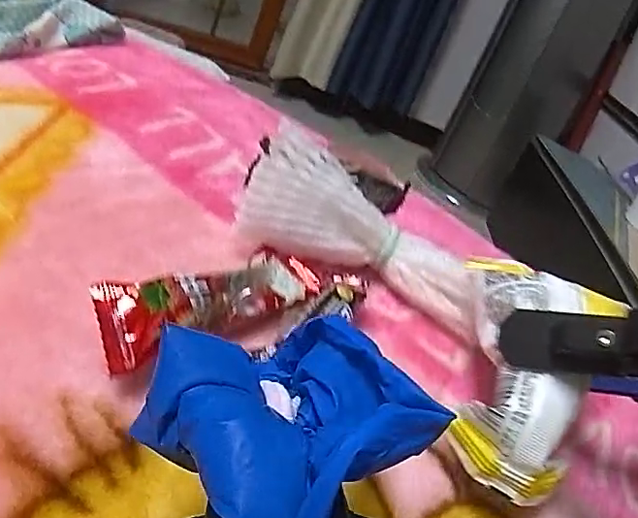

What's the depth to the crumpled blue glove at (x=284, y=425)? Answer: The crumpled blue glove at (x=284, y=425) sits about 105 mm away.
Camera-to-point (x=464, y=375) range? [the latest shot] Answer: That's 255 mm.
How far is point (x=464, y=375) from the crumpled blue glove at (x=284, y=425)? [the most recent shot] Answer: It comes to 167 mm.
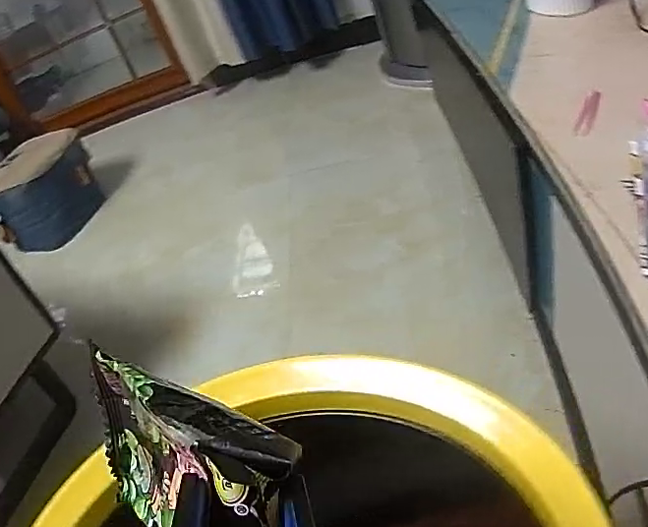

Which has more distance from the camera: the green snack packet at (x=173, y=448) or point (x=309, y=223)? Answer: It's point (x=309, y=223).
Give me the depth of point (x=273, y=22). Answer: Depth: 1834 mm.
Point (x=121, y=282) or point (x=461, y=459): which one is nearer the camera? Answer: Point (x=461, y=459), by the look of it.
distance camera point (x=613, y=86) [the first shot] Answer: The depth is 1882 mm.
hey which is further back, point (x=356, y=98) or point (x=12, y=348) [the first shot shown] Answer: Point (x=356, y=98) is more distant.
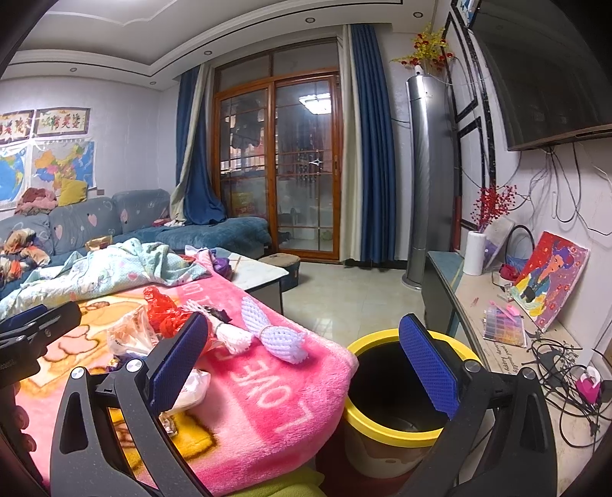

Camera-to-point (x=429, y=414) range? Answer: Around 382 mm.
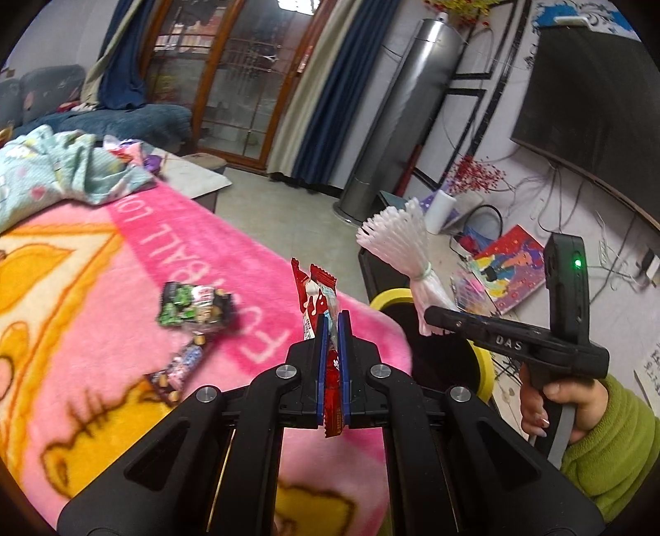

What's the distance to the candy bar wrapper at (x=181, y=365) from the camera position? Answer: 164 mm, roughly.
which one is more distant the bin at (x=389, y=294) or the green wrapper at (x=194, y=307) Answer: The bin is the farther one.
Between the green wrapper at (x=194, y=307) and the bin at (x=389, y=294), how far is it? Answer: I get 343 mm.
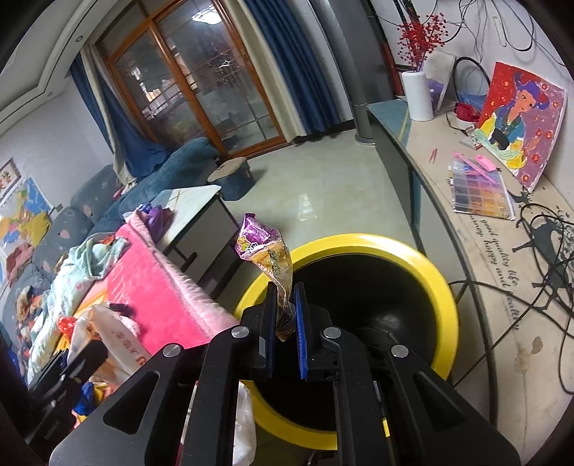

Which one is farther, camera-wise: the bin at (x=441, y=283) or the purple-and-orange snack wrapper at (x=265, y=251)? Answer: Looks like the bin.
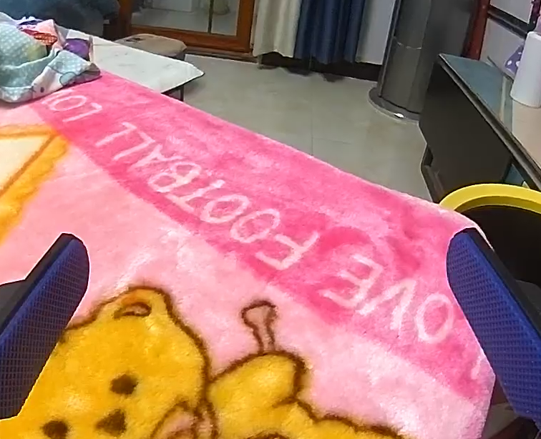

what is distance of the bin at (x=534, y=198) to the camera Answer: The camera is 503 mm from the bin at (x=534, y=198).
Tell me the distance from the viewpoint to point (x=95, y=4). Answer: It's about 1942 mm away.
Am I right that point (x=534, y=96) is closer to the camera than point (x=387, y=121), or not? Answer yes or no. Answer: yes
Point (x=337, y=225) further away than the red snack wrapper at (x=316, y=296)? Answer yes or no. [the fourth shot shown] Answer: yes
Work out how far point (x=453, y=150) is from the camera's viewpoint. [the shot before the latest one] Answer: Looks like 454 mm.
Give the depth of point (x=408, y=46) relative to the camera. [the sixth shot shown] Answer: Close to 1802 mm.
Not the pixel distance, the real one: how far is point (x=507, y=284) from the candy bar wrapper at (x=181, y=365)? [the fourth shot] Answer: Straight line: 984 mm.
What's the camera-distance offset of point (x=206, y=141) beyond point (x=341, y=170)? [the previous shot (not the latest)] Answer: It's 724 mm deeper.
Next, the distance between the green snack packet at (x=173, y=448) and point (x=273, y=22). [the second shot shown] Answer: 1904 mm
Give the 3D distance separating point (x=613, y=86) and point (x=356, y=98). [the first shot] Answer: The distance is about 948 mm.
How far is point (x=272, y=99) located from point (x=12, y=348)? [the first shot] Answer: The distance is about 2098 mm.
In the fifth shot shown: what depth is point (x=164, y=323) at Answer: Its depth is about 251 mm.
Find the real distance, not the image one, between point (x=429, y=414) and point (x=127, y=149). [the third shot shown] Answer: About 3885 mm apart.
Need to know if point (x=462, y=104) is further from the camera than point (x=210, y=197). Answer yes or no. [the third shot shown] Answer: no
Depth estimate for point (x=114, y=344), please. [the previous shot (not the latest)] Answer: The depth is 109 mm.
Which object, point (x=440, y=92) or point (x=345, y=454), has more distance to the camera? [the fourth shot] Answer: Point (x=440, y=92) is more distant.
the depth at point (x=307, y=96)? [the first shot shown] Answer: It's about 2265 mm away.
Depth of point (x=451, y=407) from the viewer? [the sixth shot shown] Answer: About 219 mm.
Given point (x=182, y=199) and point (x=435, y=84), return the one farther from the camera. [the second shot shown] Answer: My answer is point (x=182, y=199).
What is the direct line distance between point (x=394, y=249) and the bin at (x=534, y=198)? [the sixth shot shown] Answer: They're about 307 mm apart.
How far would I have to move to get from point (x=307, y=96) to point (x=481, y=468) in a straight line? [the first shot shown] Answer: approx 2196 mm
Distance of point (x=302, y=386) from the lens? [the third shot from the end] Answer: That's 76 mm.
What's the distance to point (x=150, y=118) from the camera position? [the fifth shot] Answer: 2148 mm or so.
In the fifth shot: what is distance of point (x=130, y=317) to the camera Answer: It's roughly 289 mm from the lens.
